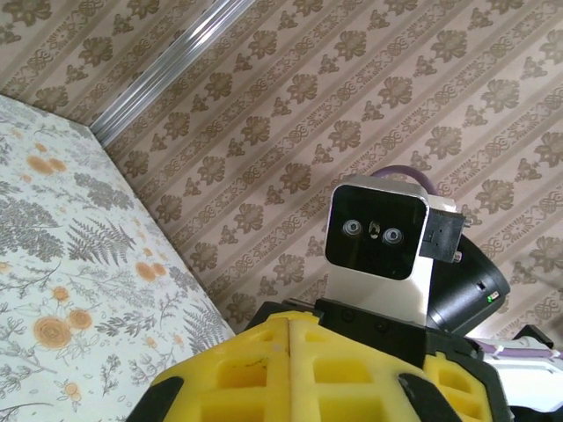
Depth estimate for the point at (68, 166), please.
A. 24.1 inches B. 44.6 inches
A
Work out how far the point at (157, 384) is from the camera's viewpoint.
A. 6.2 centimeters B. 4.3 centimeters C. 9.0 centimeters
A
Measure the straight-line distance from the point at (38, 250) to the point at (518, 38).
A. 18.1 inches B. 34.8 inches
B
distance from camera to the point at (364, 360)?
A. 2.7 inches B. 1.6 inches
A
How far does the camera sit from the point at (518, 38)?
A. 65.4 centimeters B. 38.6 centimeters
A
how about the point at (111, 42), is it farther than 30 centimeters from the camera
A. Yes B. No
A
